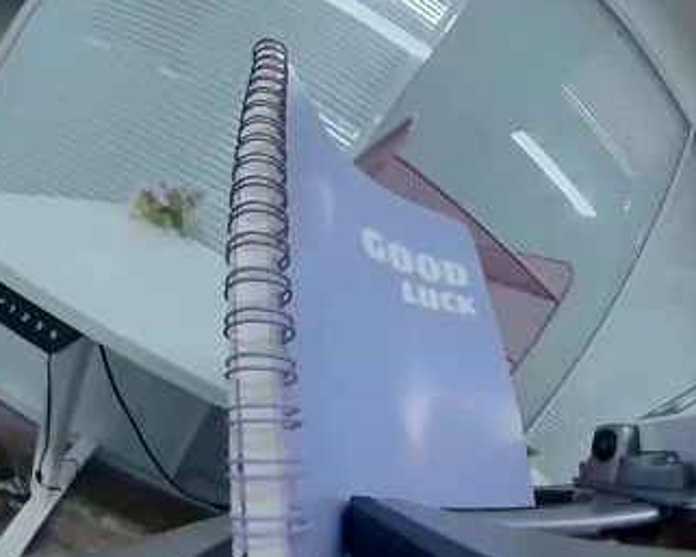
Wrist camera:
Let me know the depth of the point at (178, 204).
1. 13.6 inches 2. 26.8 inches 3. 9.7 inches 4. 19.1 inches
2
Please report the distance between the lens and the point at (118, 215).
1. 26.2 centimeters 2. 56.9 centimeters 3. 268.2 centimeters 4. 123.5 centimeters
2
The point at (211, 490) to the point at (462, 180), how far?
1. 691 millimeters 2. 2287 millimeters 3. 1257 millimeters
3
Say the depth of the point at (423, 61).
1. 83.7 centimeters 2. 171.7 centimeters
1
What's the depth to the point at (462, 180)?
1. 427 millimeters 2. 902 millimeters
2
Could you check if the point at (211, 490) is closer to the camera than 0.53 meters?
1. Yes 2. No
2
